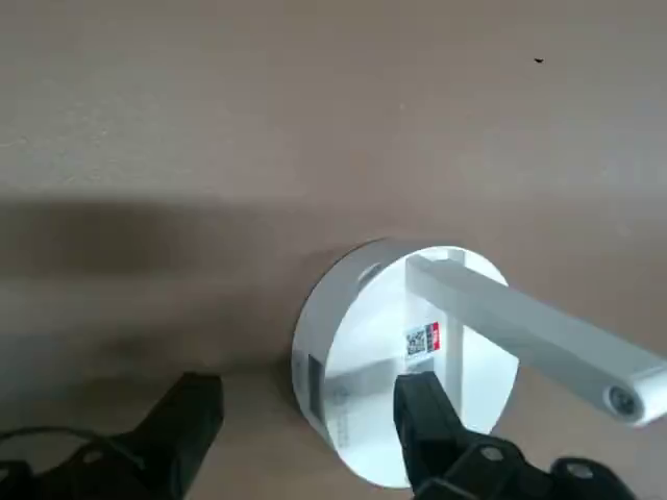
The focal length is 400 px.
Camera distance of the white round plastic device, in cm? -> 16.7 centimeters.
